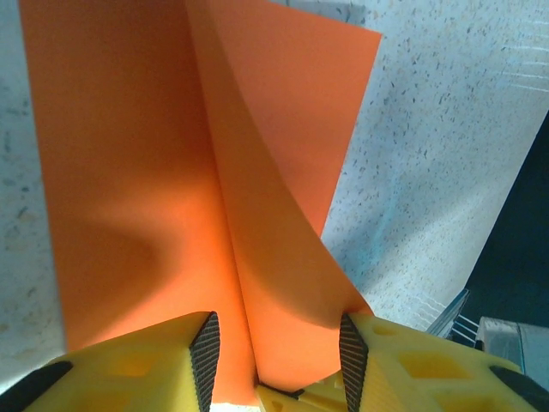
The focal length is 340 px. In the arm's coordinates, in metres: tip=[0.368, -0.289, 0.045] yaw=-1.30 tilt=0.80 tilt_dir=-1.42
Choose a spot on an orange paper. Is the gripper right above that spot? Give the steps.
Orange paper: pixel (191, 154)
Going straight down, the gripper lands at: (213, 273)
Error right in the image ~ -0.002 m
Error up in the image ~ 0.043 m
Image right, in the arm's axes = (cos(yaw), sin(yaw)) = (cos(-1.30), sin(-1.30)) = (0.267, -0.964)
Image up, in the arm's axes = (-sin(yaw), cos(yaw)) = (0.964, 0.267)
Move = error right * image right + error up * image up = -0.002 * (0.267, -0.964) + 0.043 * (0.964, 0.267) = (0.041, 0.013) m
Target = tip + move = (0.368, -0.289) + (0.041, 0.013) = (0.409, -0.276) m
Distance to move = sqrt(0.041**2 + 0.013**2) = 0.043 m
Lined up (within 0.02 m)? 0.043 >= 0.02, so no
